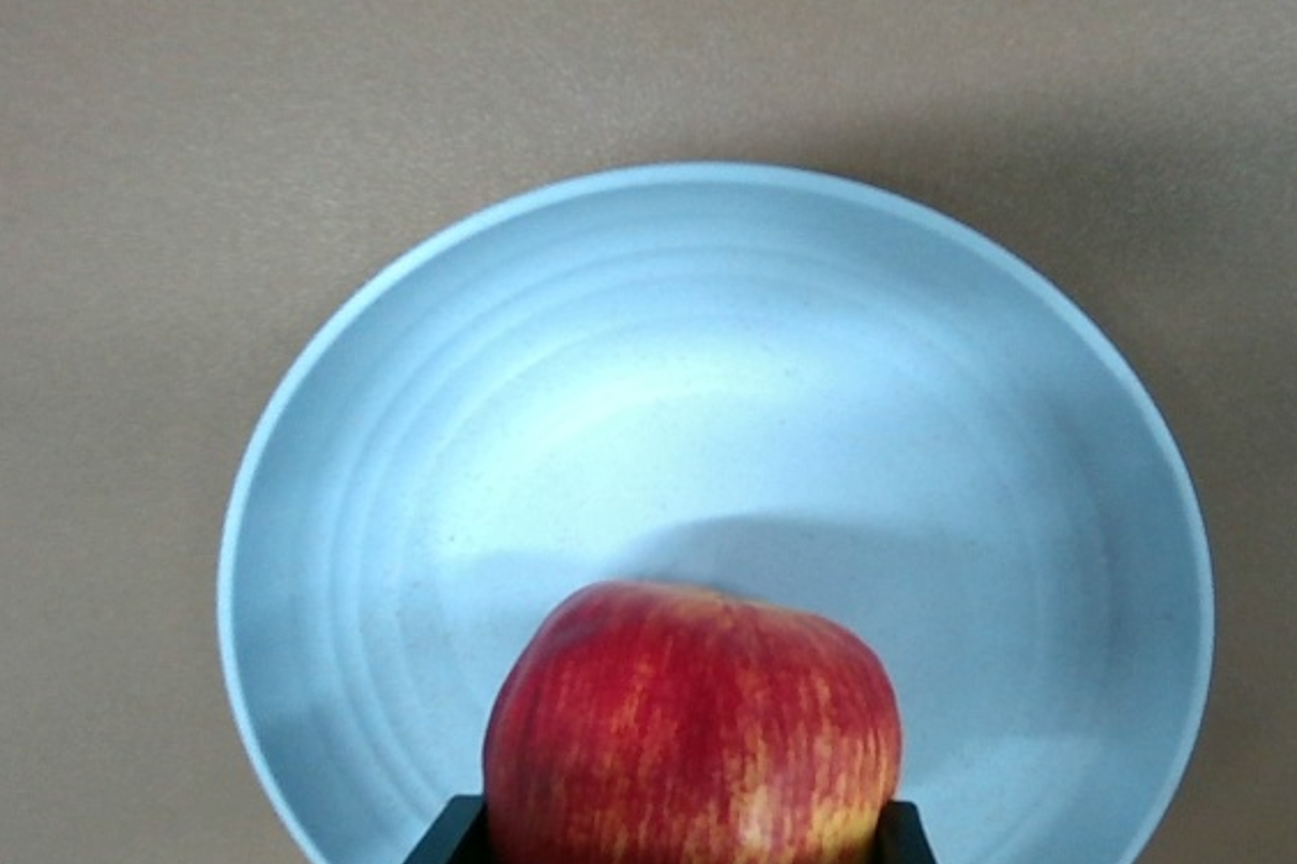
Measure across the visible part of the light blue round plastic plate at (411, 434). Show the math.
Actual span: about 18.7 cm
Edges: (231, 503), (1208, 572)
Span in pixels = sqrt((1208 - 231)^2 + (572 - 503)^2) = 979 px
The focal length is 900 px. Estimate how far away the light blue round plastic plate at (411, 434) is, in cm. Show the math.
Distance from the camera = focal length * actual span / span in pixels = 900 * 18.7 / 979 = 17.2 cm
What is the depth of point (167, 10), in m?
0.164
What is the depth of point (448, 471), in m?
0.187
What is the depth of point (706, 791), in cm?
13.3
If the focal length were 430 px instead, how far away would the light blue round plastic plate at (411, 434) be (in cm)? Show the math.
Distance from the camera = focal length * actual span / span in pixels = 430 * 18.7 / 979 = 8.2 cm
